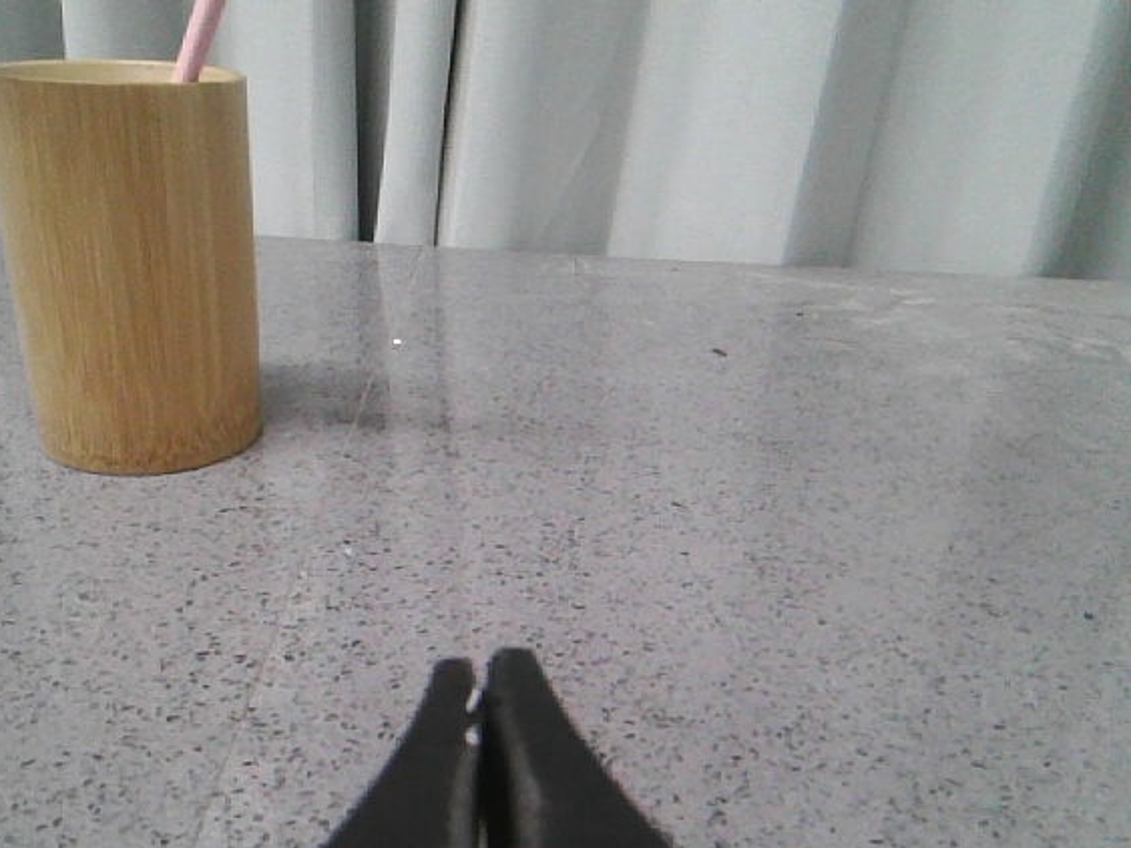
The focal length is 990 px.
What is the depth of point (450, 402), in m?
0.42
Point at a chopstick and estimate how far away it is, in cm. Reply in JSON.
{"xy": [201, 37], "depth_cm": 29.6}
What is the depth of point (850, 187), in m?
0.66
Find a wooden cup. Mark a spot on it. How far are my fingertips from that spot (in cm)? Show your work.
Where the fingertips would meet: pixel (506, 730), depth ≈ 11.7 cm
Wooden cup: pixel (129, 264), depth ≈ 31.0 cm
Ahead = object depth − fingertip depth = 31.0 − 11.7 = 19.3 cm
Right of the fingertips ≈ -11.3 cm
Down from the fingertips ≈ -9.3 cm
Total distance = √(ahead² + right² + down²) = √(19.3² + (-11.3)² + (-9.3)²) = 24.2 cm
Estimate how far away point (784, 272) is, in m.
0.65
